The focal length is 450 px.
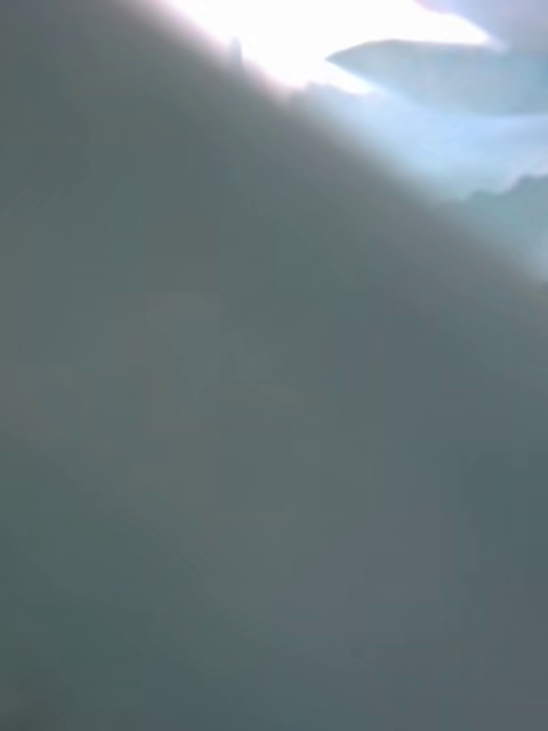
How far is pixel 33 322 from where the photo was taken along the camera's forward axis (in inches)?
4.78

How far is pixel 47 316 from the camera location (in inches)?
4.77

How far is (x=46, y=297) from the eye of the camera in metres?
0.12

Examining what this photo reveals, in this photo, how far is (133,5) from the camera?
116 millimetres

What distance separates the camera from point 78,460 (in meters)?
0.12

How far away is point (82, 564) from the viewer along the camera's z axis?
4.79 inches

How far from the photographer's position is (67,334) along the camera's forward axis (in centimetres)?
12.1

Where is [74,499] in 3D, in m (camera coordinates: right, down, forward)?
(-0.053, 0.036, 0.122)

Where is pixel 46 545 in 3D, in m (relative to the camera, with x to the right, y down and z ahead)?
(-0.061, 0.049, 0.123)

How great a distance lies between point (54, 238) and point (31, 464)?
62 mm

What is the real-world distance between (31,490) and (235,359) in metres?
0.07

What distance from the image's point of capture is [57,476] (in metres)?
0.12

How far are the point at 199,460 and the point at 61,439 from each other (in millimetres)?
39

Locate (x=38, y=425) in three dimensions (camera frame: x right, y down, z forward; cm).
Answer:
(-6.3, 1.6, 12.3)

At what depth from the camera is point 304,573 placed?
0.11m

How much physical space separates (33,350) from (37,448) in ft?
0.09
